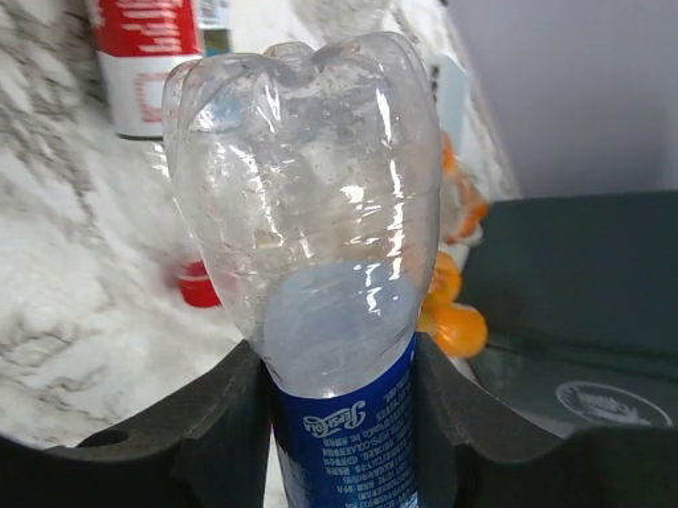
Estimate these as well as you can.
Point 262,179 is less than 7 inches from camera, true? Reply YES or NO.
YES

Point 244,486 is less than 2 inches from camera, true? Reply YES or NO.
NO

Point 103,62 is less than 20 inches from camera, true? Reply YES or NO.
YES

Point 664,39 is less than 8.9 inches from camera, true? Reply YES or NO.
NO

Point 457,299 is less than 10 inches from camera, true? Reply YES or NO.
NO

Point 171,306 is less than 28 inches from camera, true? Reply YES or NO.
YES

